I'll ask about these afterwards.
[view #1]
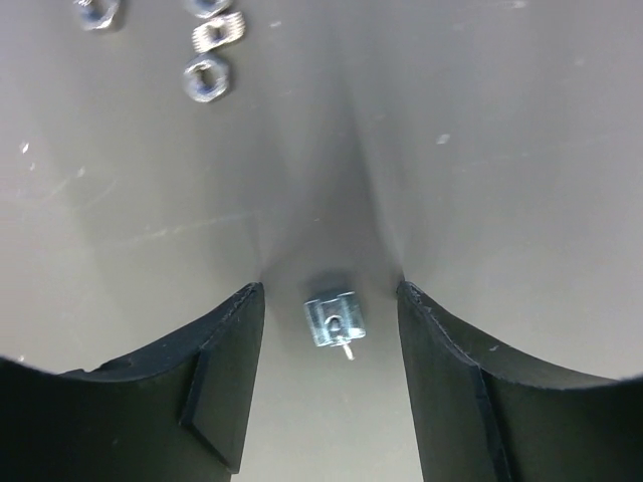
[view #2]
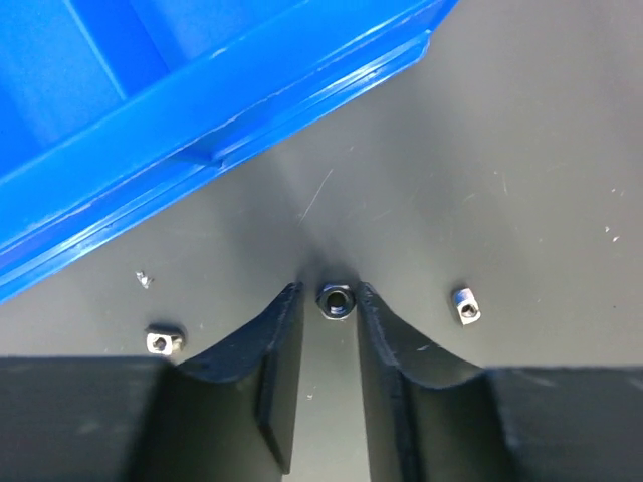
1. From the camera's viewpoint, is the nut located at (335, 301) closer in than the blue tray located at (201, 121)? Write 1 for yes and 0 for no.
0
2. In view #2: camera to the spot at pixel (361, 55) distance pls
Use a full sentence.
The range from the camera to the spot at pixel (361, 55) is 10.9cm.
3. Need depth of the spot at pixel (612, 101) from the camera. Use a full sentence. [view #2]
The z-distance from the camera to the spot at pixel (612, 101) is 14.3cm.
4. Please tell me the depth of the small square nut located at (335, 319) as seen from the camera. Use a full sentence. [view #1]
The range from the camera to the small square nut located at (335, 319) is 15.4cm.
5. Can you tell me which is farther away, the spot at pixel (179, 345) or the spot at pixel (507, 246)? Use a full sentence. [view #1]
Depth comparison of the spot at pixel (179, 345) and the spot at pixel (507, 246): the farther is the spot at pixel (507, 246).
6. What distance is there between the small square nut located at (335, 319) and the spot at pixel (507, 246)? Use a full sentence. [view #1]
The segment joining the small square nut located at (335, 319) and the spot at pixel (507, 246) has a length of 7.0cm.
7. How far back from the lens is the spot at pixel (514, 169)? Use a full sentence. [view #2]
The spot at pixel (514, 169) appears at a camera distance of 14.7cm.
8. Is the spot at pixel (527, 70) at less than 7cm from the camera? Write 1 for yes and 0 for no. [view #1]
0
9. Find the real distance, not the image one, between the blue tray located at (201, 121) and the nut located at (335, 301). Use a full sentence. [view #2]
The straight-line distance between the blue tray located at (201, 121) and the nut located at (335, 301) is 10.3cm.
